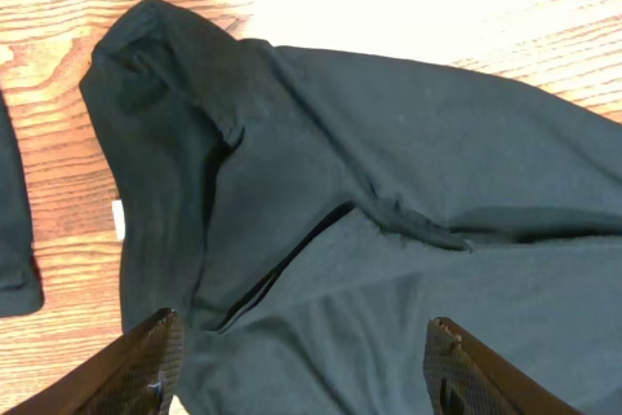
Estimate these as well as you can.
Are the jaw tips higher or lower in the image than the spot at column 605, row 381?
Higher
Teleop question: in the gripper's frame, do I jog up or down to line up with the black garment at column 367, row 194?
Down
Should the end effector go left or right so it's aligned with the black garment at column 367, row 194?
Right!
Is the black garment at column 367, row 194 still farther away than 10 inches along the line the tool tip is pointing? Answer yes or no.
no
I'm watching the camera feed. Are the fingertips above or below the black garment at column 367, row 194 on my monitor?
Below
